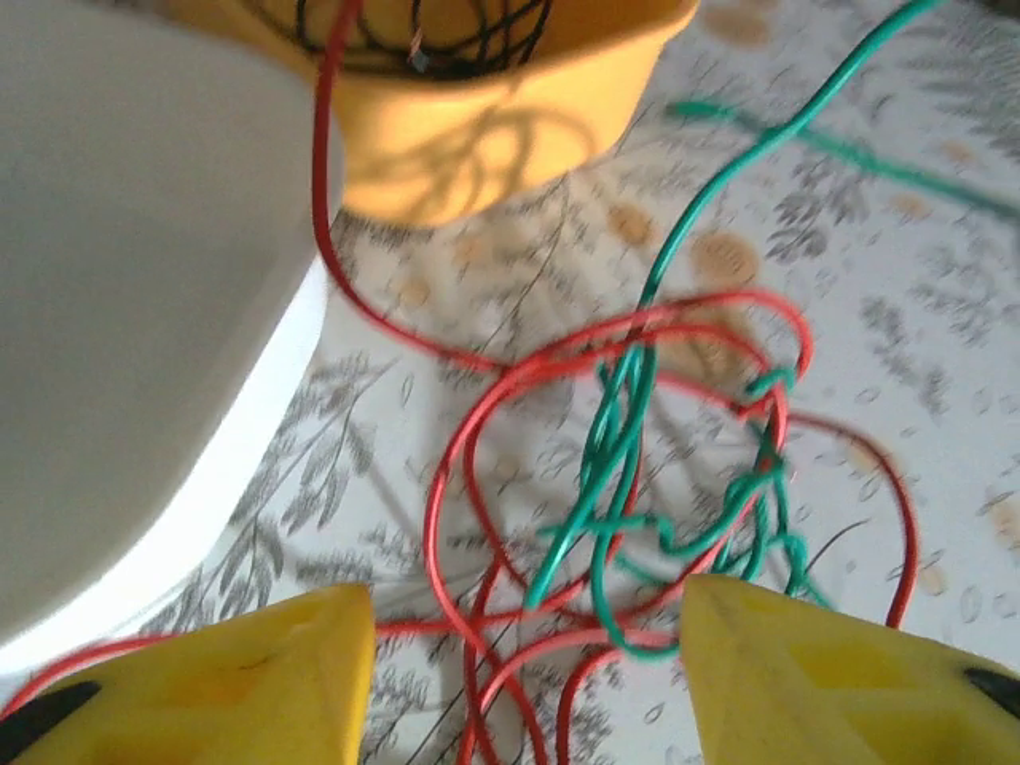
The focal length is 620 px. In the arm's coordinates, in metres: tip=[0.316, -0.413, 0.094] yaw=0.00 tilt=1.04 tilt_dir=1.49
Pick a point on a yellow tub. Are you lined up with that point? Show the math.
Yellow tub: at (437, 150)
Going straight down, the gripper lands at: (489, 680)
Offset right in the picture ≈ -0.021 m
Offset up in the picture ≈ 0.138 m
Picture right, in the arm's axes = (cos(yaw), sin(yaw)) = (cos(0.00), sin(0.00)) = (1.000, 0.000)
Picture up, in the arm's axes = (-sin(yaw), cos(yaw)) = (0.000, 1.000)
Move = offset right × picture right + offset up × picture up = -0.021 × (1.000, 0.000) + 0.138 × (0.000, 1.000) = (-0.021, 0.138) m
New position = tip + move = (0.316, -0.413) + (-0.021, 0.138) = (0.295, -0.275) m
Length of the move = √((-0.021)² + 0.138²) = 0.140 m
Lined up (within 0.02 m)? 0.140 ≥ 0.02, so no
